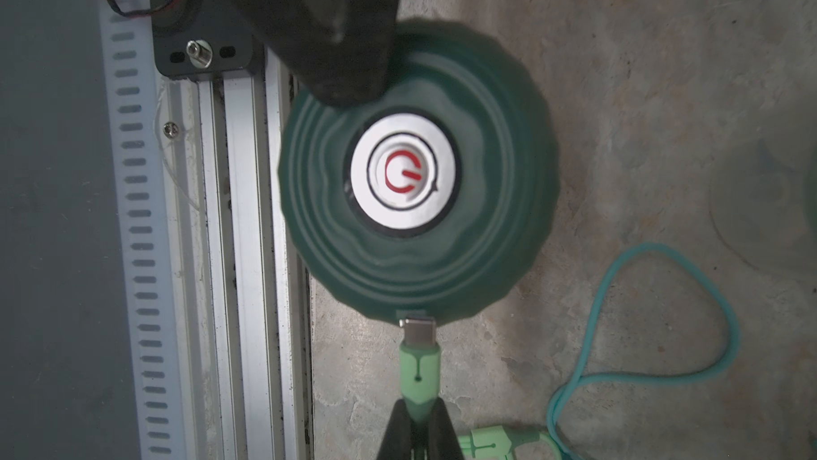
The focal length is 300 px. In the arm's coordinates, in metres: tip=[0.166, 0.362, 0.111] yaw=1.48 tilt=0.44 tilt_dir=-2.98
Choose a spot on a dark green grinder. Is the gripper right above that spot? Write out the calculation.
Dark green grinder: at (419, 258)
Where the gripper would land: (436, 320)
Gap right in the image: about 0.003 m
Gap up in the image: about 0.047 m
Image right, in the arm's axes = (cos(yaw), sin(yaw)) = (cos(1.48), sin(1.48)) = (0.091, 0.996)
Image up, in the arm's axes = (-sin(yaw), cos(yaw)) = (-0.996, 0.091)
Move = gap right * image right + gap up * image up = 0.003 * (0.091, 0.996) + 0.047 * (-0.996, 0.091) = (-0.047, 0.007) m
Goal = tip + move = (0.166, 0.362) + (-0.047, 0.007) = (0.119, 0.369) m
Distance to move = sqrt((-0.047)^2 + 0.007^2) = 0.048 m
Lined up (within 0.02 m)? 0.048 >= 0.02, so no
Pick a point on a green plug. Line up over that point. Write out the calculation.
Green plug: at (420, 364)
Where the gripper would land: (436, 320)
Gap right in the image: about 0.002 m
Gap up in the image: about 0.021 m (measured parallel to the ground, though from here the point appears below the landing spot)
Image right, in the arm's axes = (cos(yaw), sin(yaw)) = (cos(1.48), sin(1.48)) = (0.091, 0.996)
Image up, in the arm's axes = (-sin(yaw), cos(yaw)) = (-0.996, 0.091)
Move = gap right * image right + gap up * image up = 0.002 * (0.091, 0.996) + 0.021 * (-0.996, 0.091) = (-0.021, 0.004) m
Goal = tip + move = (0.166, 0.362) + (-0.021, 0.004) = (0.145, 0.366) m
Distance to move = sqrt((-0.021)^2 + 0.004^2) = 0.021 m
Lined up to begin with (within 0.02 m)? 0.021 >= 0.02, so no
